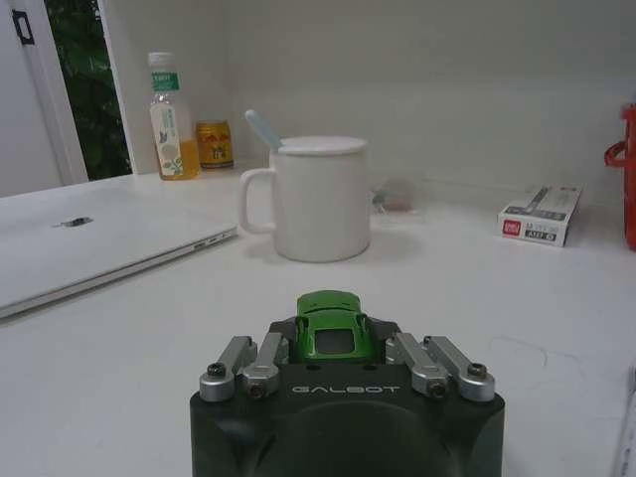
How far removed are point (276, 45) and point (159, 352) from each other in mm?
662

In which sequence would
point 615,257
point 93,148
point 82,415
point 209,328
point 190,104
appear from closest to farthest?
point 82,415, point 209,328, point 615,257, point 190,104, point 93,148

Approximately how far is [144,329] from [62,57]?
2.482 m

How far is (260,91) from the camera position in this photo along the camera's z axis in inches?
31.01

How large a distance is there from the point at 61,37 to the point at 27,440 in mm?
2592

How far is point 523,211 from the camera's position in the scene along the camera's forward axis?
37.2 centimetres

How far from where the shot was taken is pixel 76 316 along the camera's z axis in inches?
10.40

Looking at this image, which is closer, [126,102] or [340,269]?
[340,269]

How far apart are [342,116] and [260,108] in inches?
8.28

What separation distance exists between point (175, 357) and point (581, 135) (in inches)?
19.59

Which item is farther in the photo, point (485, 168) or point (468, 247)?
point (485, 168)

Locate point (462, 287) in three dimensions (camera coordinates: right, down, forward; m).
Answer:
(0.109, 0.034, 0.283)

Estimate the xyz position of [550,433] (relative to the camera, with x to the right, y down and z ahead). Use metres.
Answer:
(0.099, 0.081, 0.162)

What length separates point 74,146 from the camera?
187.0cm

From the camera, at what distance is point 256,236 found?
396 millimetres

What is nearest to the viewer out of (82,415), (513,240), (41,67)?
(82,415)

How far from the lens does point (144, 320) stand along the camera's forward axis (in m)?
0.255

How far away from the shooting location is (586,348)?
0.212m

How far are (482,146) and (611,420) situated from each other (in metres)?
0.434

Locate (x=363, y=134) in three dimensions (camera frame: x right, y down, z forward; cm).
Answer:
(8.5, -18.0, 65.5)

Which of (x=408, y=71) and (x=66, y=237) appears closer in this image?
(x=66, y=237)

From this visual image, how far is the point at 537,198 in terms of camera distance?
41.0cm

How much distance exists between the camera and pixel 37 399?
0.622ft
